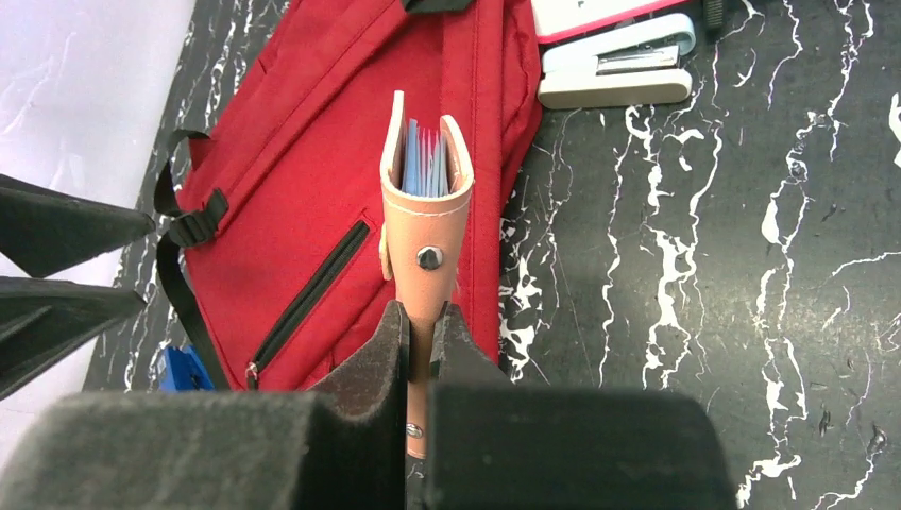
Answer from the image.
**If a point cloud filter discards everything nearer than a cutoff distance, which of the tan wallet or the black zip at (x=345, y=250) could survive while the other is cut?**
the black zip

**Suppose the photo is turned upside down. Does the white stapler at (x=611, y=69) end up nearer the bottom than the tan wallet?**
yes

**Would panning the wrist camera slightly right bring the white stapler nearer the image centre?**
yes

**Which side edge of the image is the tan wallet not nearer to than the white stapler, right or left?**
right

**Suppose a radar at the camera lens pinged once. Would the echo off the white stapler arrive before the echo off the tan wallet?**
no

**Does a band rising from the image's bottom edge touch the tan wallet before it touches the white stapler?**
yes

